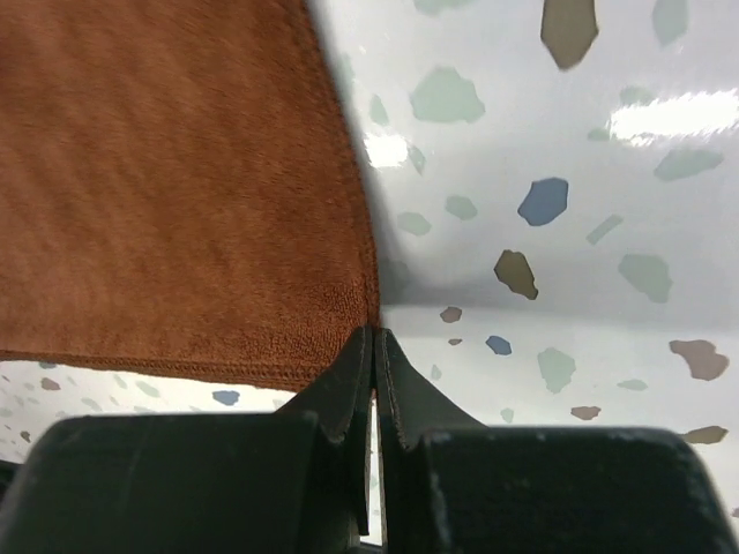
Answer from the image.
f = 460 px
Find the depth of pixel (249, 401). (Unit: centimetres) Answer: about 23.3 centimetres
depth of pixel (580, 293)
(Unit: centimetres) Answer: about 14.2 centimetres
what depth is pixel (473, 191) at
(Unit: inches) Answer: about 5.3 inches
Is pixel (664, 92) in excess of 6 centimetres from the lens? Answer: yes
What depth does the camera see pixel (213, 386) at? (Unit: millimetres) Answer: about 236 millimetres
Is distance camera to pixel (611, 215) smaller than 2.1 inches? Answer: no
